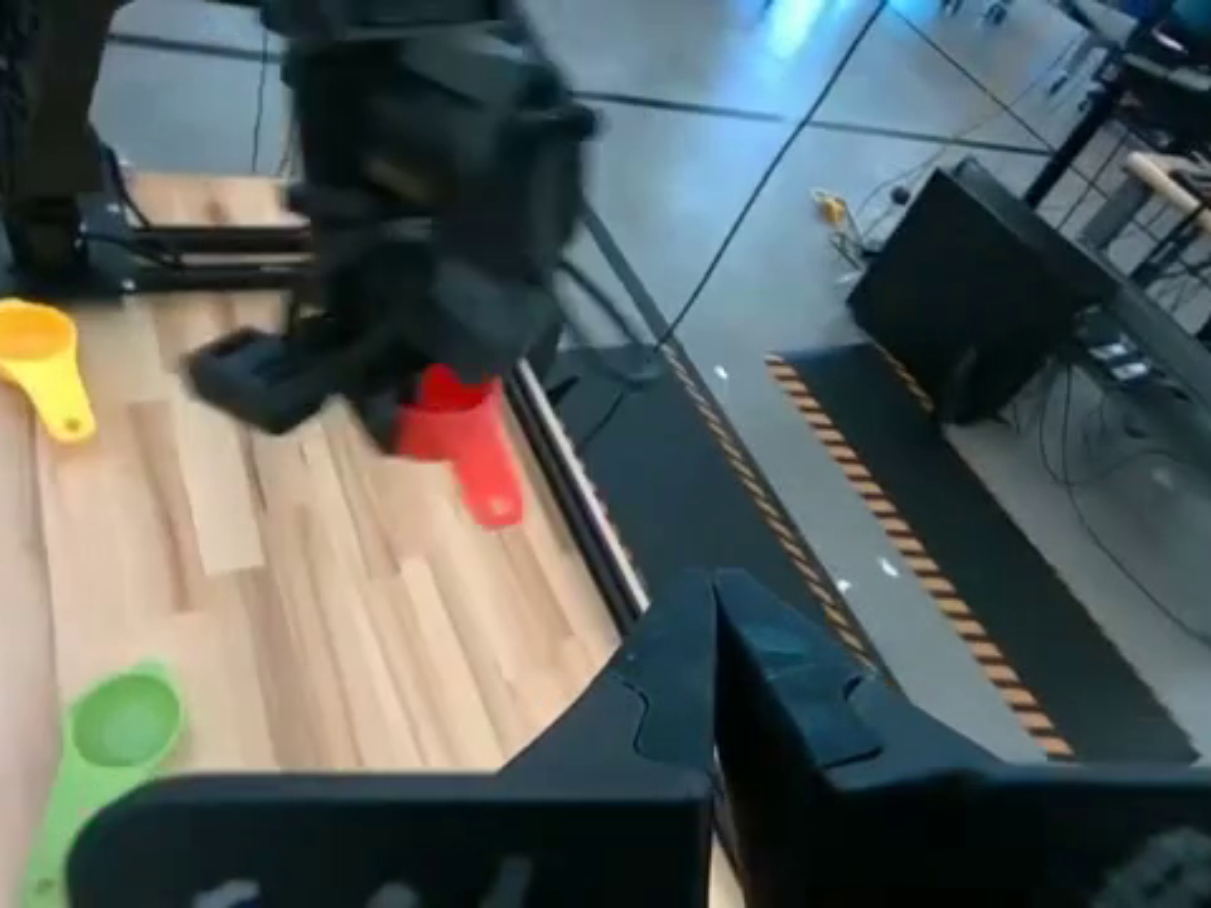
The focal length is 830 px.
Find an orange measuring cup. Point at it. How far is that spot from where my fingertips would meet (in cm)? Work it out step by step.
Where the fingertips would meet: pixel (717, 599), depth ≈ 10.9 cm
Orange measuring cup: pixel (23, 331), depth ≈ 64.8 cm
Ahead = object depth - fingertip depth = 64.8 - 10.9 = 53.9 cm
Right of the fingertips ≈ -49.8 cm
Down from the fingertips ≈ -12.0 cm
Total distance = √(ahead² + right² + down²) = √(53.9² + (-49.8)² + (-12.0)²) = 74.4 cm
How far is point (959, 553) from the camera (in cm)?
221.6
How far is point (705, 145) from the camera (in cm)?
318.7
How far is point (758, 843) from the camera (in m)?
0.081
